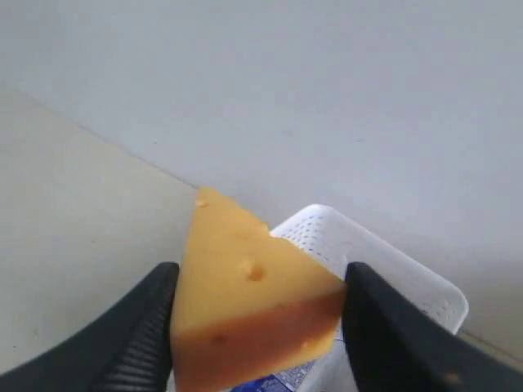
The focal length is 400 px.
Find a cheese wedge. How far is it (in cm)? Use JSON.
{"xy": [257, 308], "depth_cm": 10.4}
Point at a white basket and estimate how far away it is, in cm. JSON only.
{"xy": [319, 229], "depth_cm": 36.9}
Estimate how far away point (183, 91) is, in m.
0.432
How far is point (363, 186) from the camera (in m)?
0.372
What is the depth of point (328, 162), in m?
0.379
